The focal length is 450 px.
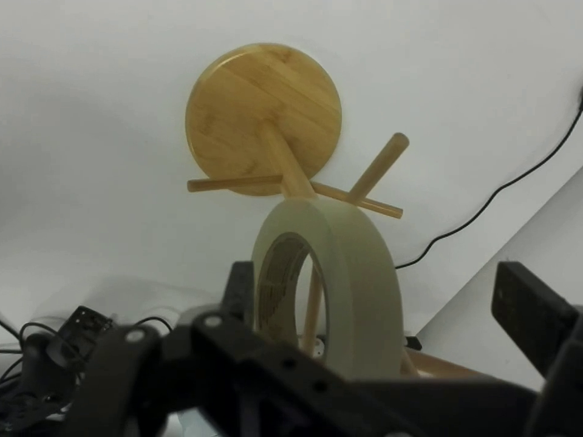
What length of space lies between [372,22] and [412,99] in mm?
98

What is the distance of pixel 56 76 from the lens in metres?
0.40

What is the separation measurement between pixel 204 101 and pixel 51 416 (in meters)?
0.50

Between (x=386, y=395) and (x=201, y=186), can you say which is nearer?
(x=386, y=395)

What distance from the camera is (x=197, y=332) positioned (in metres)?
0.11

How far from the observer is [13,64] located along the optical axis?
388 mm

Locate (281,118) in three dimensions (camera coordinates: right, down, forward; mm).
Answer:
(-10, -103, 460)

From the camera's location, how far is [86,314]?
1.748 ft

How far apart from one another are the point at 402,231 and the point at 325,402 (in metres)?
0.54

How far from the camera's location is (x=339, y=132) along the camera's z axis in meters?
0.48

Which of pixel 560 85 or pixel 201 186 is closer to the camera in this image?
pixel 201 186

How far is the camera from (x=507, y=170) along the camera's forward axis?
580 mm

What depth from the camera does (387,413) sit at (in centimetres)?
7.6

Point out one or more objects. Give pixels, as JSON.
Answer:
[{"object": "cable", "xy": [502, 187]}]

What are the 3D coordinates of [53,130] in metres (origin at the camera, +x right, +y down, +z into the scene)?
(-0.228, -0.085, 0.424)

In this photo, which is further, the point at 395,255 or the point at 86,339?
the point at 395,255

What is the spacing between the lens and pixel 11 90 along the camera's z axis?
0.40m

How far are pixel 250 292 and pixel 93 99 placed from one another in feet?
1.18
